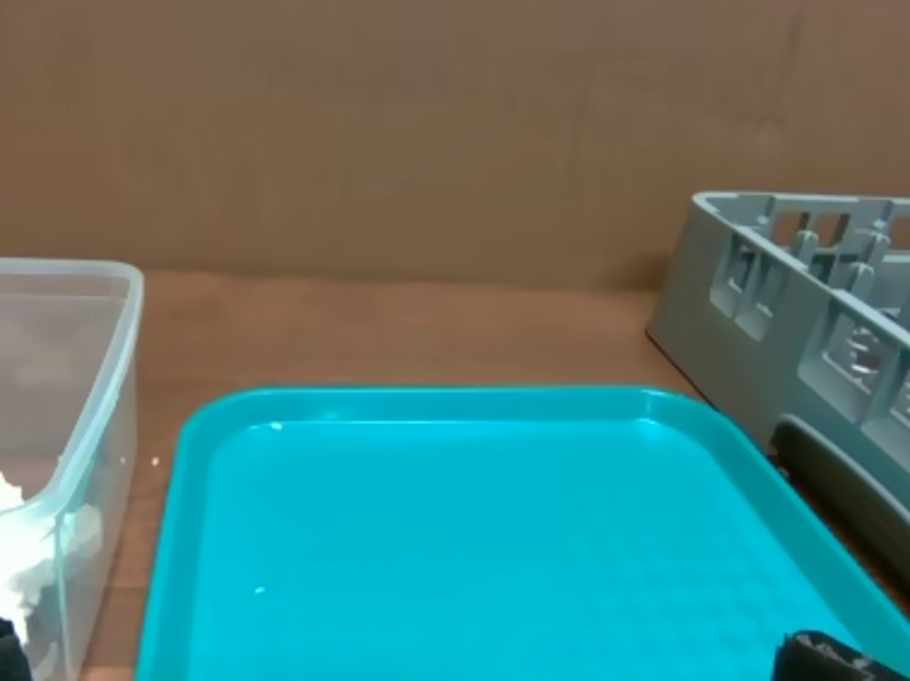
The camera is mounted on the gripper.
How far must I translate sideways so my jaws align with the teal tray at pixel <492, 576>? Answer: right: 0.039 m
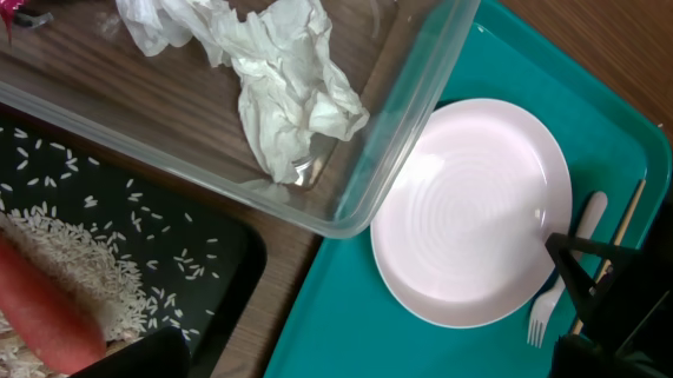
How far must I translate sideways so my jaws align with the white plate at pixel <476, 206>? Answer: right: 0.090 m
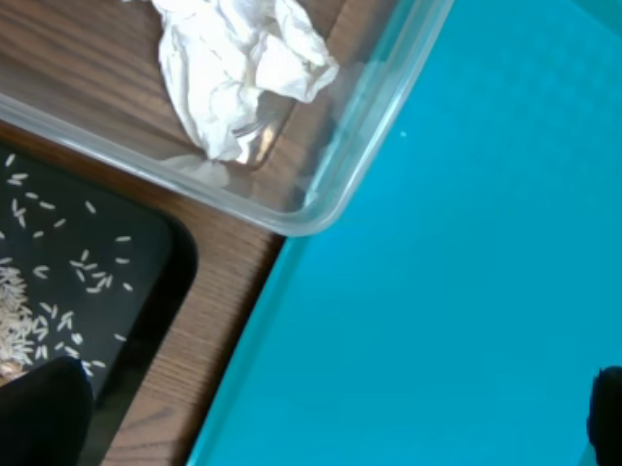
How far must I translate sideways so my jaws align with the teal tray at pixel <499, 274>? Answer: right: 0.104 m
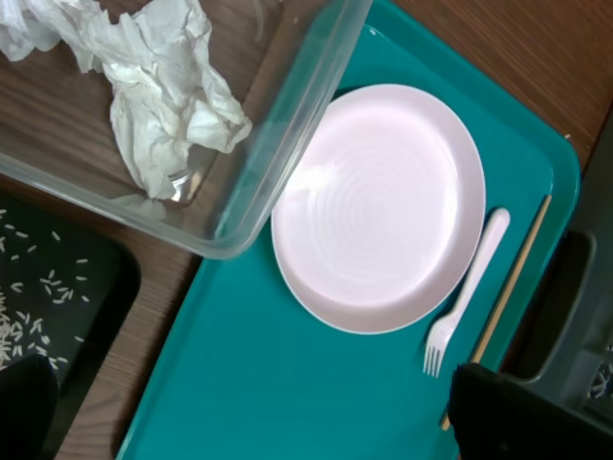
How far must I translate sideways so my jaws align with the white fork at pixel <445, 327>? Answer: right: 0.168 m
